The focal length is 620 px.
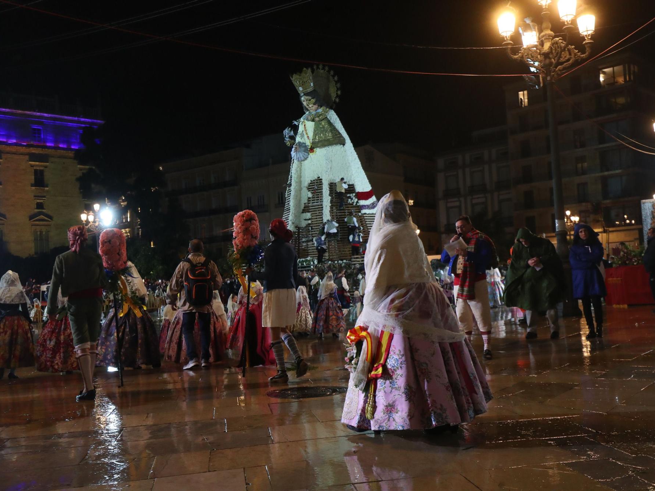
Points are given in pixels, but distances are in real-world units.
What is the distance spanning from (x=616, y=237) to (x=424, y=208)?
1699 centimetres

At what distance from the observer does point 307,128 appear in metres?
16.9

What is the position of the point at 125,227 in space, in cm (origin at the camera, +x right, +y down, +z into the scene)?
(-1476, -132, 4556)

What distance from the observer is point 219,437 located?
14.5 feet

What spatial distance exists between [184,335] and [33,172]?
54.3m

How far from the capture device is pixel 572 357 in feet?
24.4

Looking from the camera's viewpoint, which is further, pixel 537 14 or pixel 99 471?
pixel 537 14

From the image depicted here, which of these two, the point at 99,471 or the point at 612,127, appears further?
the point at 612,127

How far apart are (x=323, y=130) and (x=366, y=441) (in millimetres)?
13409

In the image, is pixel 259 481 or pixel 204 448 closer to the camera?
pixel 259 481

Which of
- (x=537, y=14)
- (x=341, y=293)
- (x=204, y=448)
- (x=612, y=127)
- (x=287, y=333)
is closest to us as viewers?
(x=204, y=448)

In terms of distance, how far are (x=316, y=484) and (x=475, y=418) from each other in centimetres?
179

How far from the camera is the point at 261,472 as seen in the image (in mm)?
3505

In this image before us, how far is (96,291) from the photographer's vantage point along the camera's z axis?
6.66m

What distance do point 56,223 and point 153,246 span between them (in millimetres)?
20841

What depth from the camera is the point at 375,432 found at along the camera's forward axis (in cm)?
424

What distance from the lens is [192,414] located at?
5.34 meters

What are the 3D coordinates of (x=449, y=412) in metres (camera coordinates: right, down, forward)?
(0.79, 1.07, 3.99)

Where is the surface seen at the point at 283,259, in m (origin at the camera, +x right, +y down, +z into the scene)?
(-0.52, 0.16, 7.31)

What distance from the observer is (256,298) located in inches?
370

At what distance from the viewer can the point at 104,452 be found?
418cm

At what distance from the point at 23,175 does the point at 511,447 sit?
60262 millimetres

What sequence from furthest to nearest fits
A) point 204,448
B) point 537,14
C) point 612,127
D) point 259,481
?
point 612,127 > point 537,14 > point 204,448 > point 259,481
